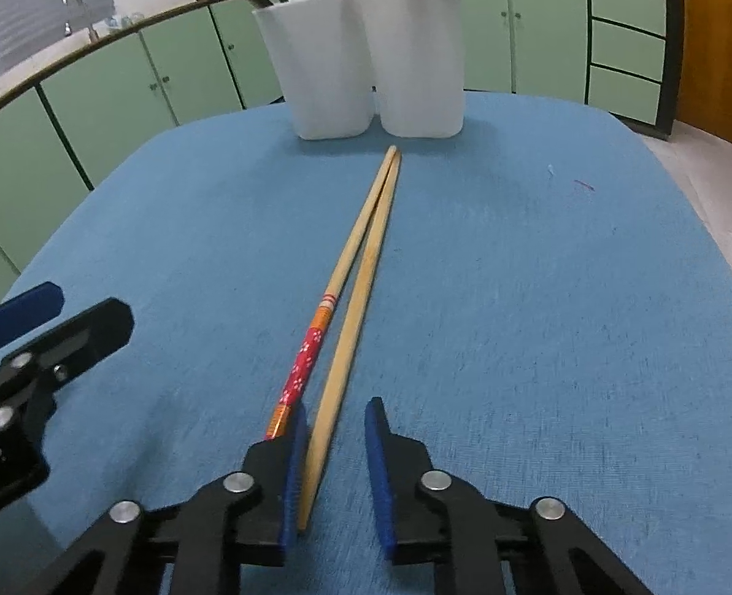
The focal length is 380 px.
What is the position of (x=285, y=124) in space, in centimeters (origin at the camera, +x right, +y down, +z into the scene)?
(-7.7, -17.2, 33.9)

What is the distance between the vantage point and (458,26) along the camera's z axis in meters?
0.204

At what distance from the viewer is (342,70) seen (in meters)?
0.242

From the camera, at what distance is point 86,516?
105 millimetres

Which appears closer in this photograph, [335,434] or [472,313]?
[335,434]

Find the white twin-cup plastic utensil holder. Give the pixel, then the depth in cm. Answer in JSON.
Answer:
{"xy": [365, 60], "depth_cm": 23.9}

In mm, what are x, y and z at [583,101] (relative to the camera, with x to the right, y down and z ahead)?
(1044, -930, 1387)

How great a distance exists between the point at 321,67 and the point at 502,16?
164.1cm

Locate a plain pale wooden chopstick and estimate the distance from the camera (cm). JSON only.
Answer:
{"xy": [356, 288], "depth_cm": 16.7}

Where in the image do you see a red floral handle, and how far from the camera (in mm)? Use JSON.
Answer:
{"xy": [310, 349], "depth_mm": 149}

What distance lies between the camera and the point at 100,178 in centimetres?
113.0

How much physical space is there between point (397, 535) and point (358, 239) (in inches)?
5.86

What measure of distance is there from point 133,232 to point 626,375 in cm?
32.5

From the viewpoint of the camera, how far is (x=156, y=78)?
1195mm

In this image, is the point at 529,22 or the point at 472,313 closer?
the point at 472,313

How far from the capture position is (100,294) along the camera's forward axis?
0.673 feet

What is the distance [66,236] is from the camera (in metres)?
0.284

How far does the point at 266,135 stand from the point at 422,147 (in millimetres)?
158

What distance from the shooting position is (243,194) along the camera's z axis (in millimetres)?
255

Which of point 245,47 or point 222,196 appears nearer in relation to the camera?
point 222,196
